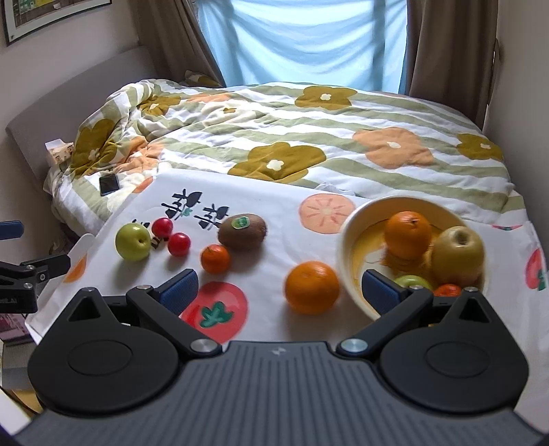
**Question:** Is the width of the large orange at (312, 287) small enough for fingers that open to 1 inch? Yes or no?
**Answer:** no

**Question:** Considering only horizontal position, should the mandarin be moved right or left to be centred in the frame?
**Answer:** left

**Question:** relative to the mandarin, is the large orange at (312, 287) left or right in the picture?
**Answer:** left

**Question:** Moving the cream bowl at (347, 250) toward the mandarin: is that a move to the left or to the right in this view?
**Answer:** right

**Question:** Which way along the image's horizontal axis does the yellow apple need to go to meet the cream bowl at (347, 250)? Reply with left or right.
**Answer:** left

